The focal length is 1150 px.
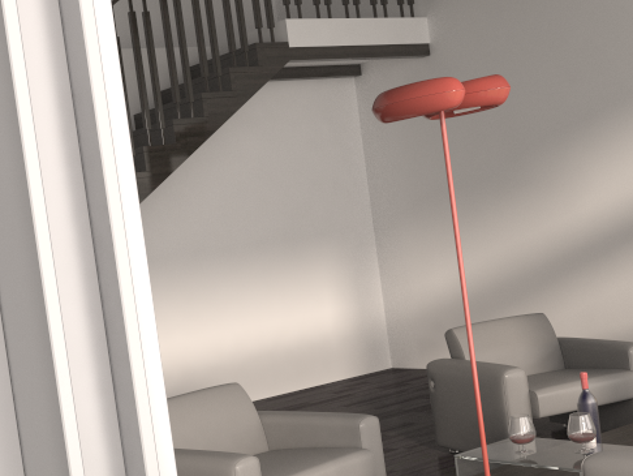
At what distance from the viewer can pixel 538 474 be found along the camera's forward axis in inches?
194

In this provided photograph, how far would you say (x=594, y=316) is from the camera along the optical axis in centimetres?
888

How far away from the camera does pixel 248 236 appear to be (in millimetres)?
9803

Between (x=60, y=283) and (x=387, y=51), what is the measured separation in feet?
27.6

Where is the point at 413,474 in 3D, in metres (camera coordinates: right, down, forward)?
(0.53, 1.29, 6.31)

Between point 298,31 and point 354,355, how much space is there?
3.05m

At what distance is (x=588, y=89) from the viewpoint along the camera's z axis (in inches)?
343

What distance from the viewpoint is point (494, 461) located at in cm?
486

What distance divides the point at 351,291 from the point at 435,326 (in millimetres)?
831

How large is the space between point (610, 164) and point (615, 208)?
32cm

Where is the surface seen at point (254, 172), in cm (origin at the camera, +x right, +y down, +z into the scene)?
(-53, -55, 989)

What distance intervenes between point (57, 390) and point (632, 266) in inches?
304

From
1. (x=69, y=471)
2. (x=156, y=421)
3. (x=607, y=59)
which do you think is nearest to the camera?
(x=69, y=471)

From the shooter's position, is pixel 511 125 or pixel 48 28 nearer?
pixel 48 28

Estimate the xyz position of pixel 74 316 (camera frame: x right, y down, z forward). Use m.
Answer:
(-0.29, 0.09, 1.38)

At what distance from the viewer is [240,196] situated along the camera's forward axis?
385 inches

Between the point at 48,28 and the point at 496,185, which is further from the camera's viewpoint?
the point at 496,185

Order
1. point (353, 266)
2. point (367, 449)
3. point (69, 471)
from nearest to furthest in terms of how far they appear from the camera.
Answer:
point (69, 471) < point (367, 449) < point (353, 266)

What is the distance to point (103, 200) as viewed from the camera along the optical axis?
1369 mm

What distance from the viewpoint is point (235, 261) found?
31.8ft

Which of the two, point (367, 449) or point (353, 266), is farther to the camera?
point (353, 266)

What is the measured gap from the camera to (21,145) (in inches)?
51.2

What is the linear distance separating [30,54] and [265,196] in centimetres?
858
